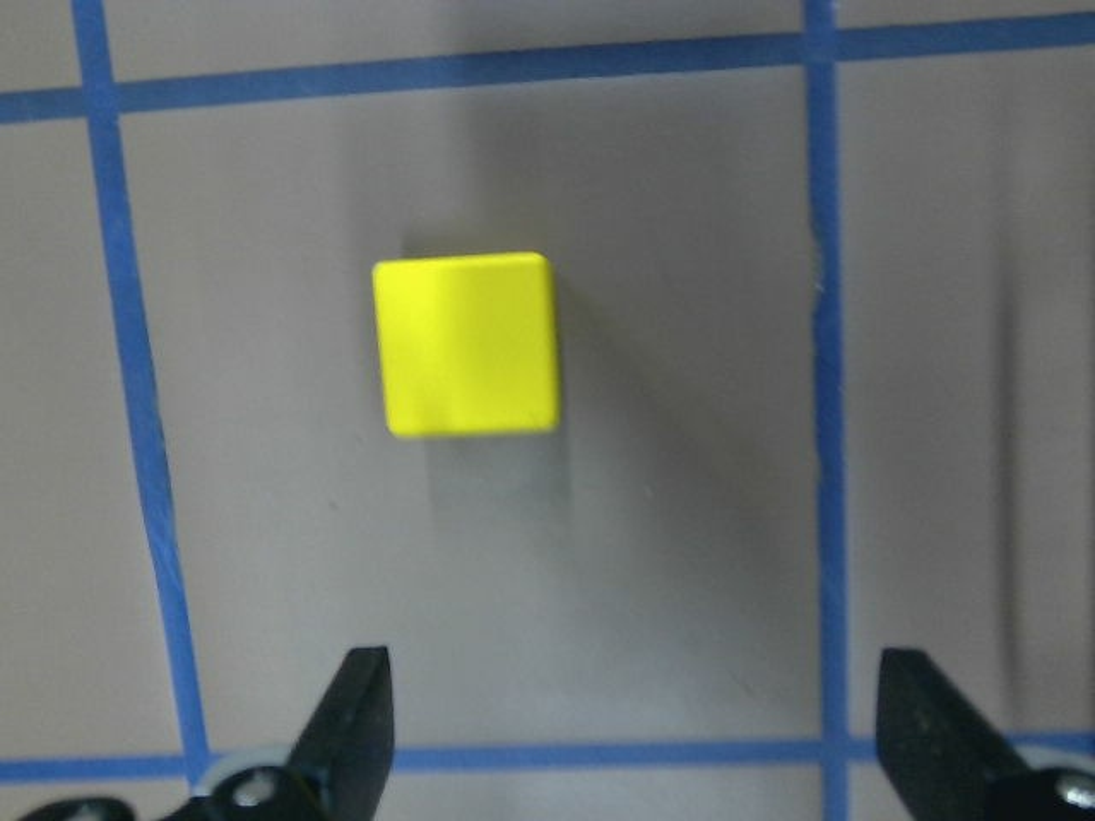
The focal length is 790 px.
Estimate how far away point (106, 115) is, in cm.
26.4
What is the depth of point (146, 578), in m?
0.289
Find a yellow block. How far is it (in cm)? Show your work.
Position in the image: (466, 342)
Edge pixels: (461, 255), (472, 434)
Apparent size = sqrt((472 - 461)^2 + (434 - 255)^2) = 179 px
Physical size: about 5.1 cm
Depth = focal length * physical size / apparent size = 790 * 5.1 / 179 = 22.5 cm
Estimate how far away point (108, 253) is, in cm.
27.1
